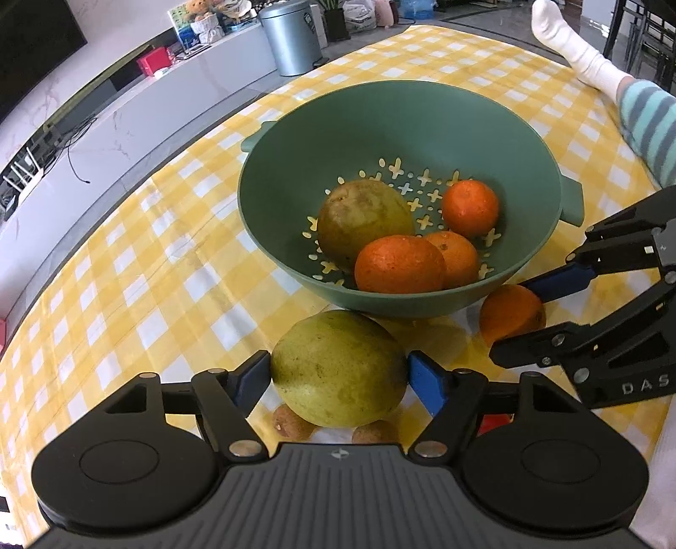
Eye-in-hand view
> Tell me the distance between the camera and pixel (581, 381). Use centimeters. Format: JSON
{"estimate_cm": 9}
> Which object lies further away from the lens, pixel (381, 29) or pixel (471, 364)? Format: JSON
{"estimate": "pixel (381, 29)"}
> Report the depth value at pixel (80, 212). Use centimeters. Format: JSON
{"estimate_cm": 109}
> Distance of pixel (251, 345) from the lens, in centimeters? Format: JSON
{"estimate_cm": 21}
> Give the depth of pixel (319, 186) relative to the camera. Use centimeters. Format: JSON
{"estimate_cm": 25}
> distance from pixel (381, 29) to pixel (319, 186), in centimeters? Format: JSON
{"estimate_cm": 214}
> Depth reading at pixel (83, 346), in centimeters? Format: JSON
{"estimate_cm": 24}
> Estimate, in the real 3D scene, the distance from pixel (80, 212) to pixel (83, 346). Use centimeters. Format: JSON
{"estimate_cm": 135}
